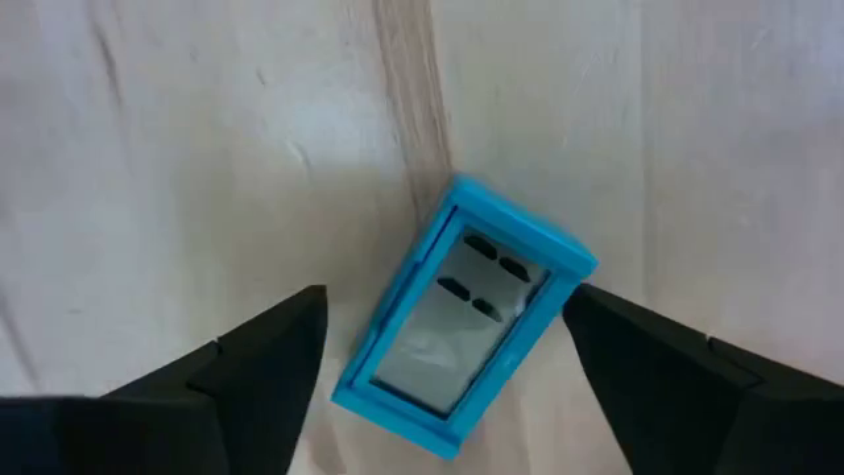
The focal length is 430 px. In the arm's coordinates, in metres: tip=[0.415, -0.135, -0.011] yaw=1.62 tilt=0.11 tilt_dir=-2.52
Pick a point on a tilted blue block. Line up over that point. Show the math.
Tilted blue block: at (459, 318)
Where the gripper would land: (463, 309)
Error right in the image ≈ -0.002 m
Error up in the image ≈ 0.004 m
Image right, in the arm's axes = (cos(yaw), sin(yaw)) = (cos(1.62), sin(1.62)) = (-0.049, 0.999)
Image up, in the arm's axes = (-sin(yaw), cos(yaw)) = (-0.999, -0.049)
Move = error right · image right + error up · image up = -0.002 · (-0.049, 0.999) + 0.004 · (-0.999, -0.049) = (-0.004, -0.002) m
Target = tip + move = (0.415, -0.135) + (-0.004, -0.002) = (0.411, -0.137) m
Distance to move = √((-0.004)² + (-0.002)²) = 0.004 m
Already lined up (within 0.02 m)? 0.004 < 0.02, so yes
